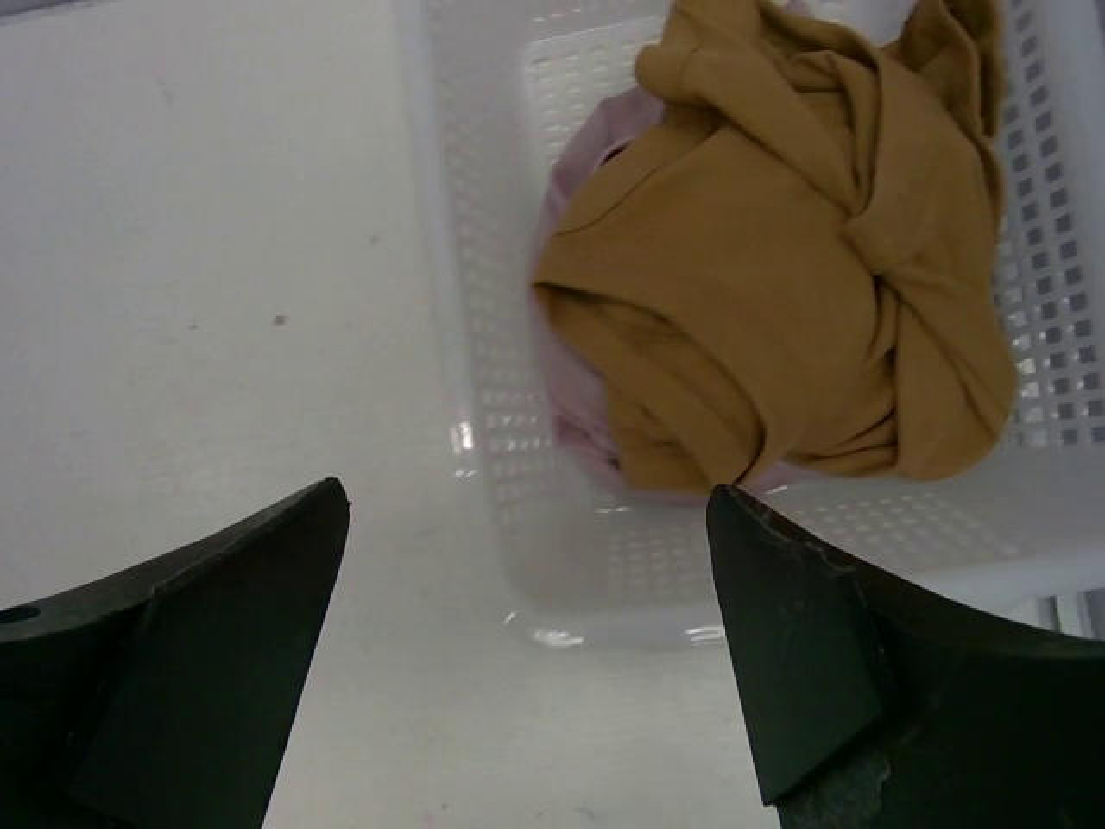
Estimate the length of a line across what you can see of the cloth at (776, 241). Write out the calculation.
Actual span: about 19.1 cm
Edges: (544, 251), (996, 232)
Span in the image = sqrt((996 - 544)^2 + (251 - 232)^2) = 452 px
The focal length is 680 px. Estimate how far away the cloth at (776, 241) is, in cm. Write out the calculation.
Distance from the camera = focal length * actual span / span in the image = 680 * 19.1 / 452 = 28.7 cm
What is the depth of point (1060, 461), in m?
0.272
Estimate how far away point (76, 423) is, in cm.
41.9
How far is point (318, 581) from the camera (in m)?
0.134
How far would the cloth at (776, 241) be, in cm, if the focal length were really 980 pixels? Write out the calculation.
Distance from the camera = focal length * actual span / span in the image = 980 * 19.1 / 452 = 41.4 cm
